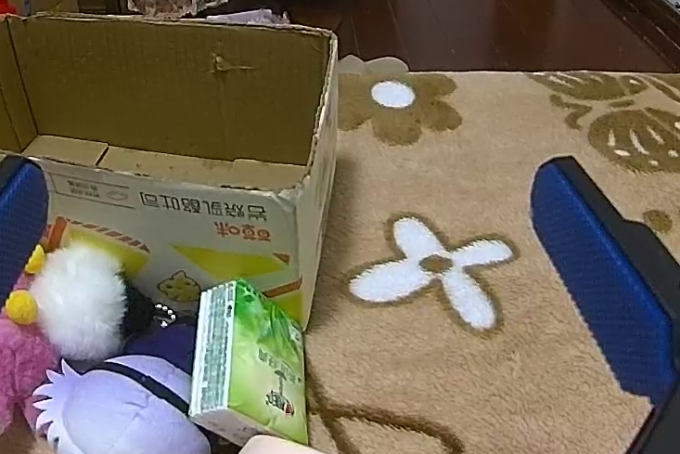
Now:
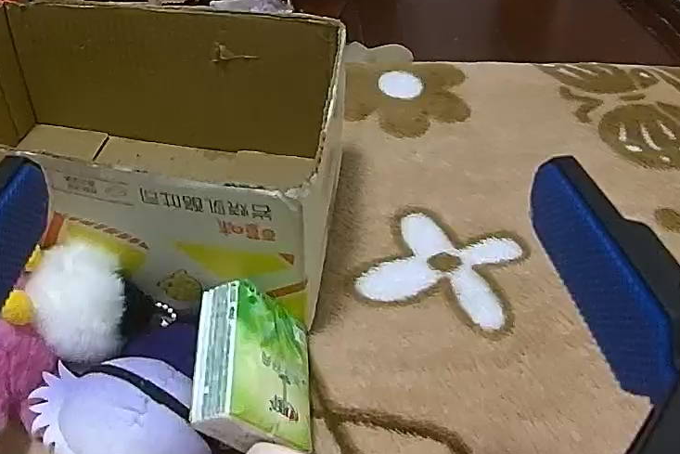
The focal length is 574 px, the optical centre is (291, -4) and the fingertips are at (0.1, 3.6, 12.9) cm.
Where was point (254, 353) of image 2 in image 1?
[251, 349]
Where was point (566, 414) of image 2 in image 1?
[557, 411]
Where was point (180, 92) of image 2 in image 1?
[179, 104]
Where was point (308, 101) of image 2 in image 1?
[301, 109]
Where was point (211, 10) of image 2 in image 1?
[208, 23]
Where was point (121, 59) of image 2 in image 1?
[122, 73]
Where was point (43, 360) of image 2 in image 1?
[47, 359]
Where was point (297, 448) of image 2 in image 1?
[293, 441]
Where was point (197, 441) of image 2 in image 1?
[196, 435]
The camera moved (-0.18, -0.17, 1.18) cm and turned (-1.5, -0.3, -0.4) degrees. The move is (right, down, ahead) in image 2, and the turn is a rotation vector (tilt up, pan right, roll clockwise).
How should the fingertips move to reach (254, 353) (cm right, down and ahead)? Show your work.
Match in image 1: (251, 349)
Lens distortion: large, but it mostly cancels out here
Corrected for the turn = (251, 349) rotated by (1.5, 0.3, 0.4) degrees = (252, 328)
Shift in y = 328 − 353 = -25 px
Pixels from centre = 328 − (-4) = 332 px
Depth = (focal length × move down − pixels from centre × move ahead) / shift = (574 × (-0.17) − 332 × 1.18) / (-25) = (-97.58 − 391.76) / (-25) = -489.34 / (-25) = 19.6 cm
Right of the camera ≈ -1.4 cm
Down from the camera ≈ 14.2 cm
Offset = (right, down, depth) − fingertips = (-1.4, 14.2, 19.6) − (0.1, 3.6, 12.9) = (-1.5, 10.6, 6.7) cm
Between the fingers? no
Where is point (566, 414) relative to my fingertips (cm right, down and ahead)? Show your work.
Match in image 1: (557, 411)
Lens distortion: too large to triangulate
Depth ≈ 19.0 cm
Right of the camera ≈ 12.8 cm
Down from the camera ≈ 19.4 cm
Offset = (right, down, depth) − fingertips = (12.8, 19.4, 19.0) − (0.1, 3.6, 12.9) = (12.7, 15.8, 6.1) cm
Between the fingers? no
